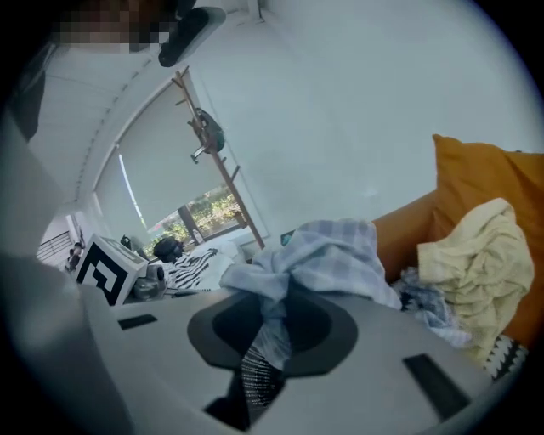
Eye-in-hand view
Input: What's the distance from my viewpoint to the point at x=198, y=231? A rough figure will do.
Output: 148 cm
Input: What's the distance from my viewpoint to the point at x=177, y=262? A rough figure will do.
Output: 105 cm
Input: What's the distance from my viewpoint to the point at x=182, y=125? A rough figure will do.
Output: 98 cm
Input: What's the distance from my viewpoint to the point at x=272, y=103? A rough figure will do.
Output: 82 cm
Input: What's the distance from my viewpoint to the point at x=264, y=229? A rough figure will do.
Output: 114 cm
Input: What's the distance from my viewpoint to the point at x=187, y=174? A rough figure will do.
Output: 115 cm
